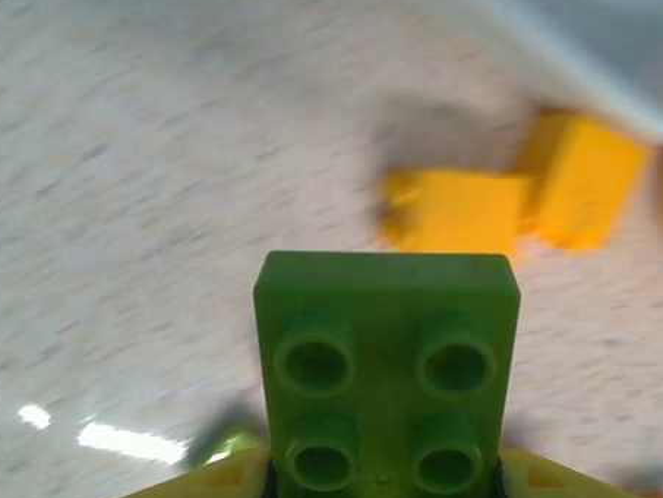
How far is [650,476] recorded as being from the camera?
25.4cm

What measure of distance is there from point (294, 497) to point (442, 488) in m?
0.02

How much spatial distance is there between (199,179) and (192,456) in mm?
101

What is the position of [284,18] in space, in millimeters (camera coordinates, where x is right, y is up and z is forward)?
(-15, 75, 190)

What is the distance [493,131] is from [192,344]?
0.13 m

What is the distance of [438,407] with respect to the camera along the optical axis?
2.81 inches

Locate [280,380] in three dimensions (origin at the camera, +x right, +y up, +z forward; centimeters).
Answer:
(-0.6, -1.6, 6.8)

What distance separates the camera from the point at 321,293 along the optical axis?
6.6cm

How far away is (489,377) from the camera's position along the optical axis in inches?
2.56

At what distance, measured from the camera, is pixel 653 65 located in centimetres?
21.0

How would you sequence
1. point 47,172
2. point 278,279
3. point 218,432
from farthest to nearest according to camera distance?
point 218,432
point 47,172
point 278,279

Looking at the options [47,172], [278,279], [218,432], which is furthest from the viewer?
[218,432]

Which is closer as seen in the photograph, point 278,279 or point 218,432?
point 278,279

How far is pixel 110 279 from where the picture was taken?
19.5 centimetres

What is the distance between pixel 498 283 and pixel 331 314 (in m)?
0.02

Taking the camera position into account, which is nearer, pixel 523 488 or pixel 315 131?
pixel 523 488

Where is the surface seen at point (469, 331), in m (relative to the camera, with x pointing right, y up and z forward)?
(0.016, -0.009, 0.063)

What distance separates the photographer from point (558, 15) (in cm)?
20.4

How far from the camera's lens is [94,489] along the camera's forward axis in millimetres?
207

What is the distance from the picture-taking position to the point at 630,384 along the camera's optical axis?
0.795 feet

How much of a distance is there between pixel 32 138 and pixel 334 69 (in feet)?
0.32

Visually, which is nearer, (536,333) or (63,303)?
(63,303)

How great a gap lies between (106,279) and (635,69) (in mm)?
207
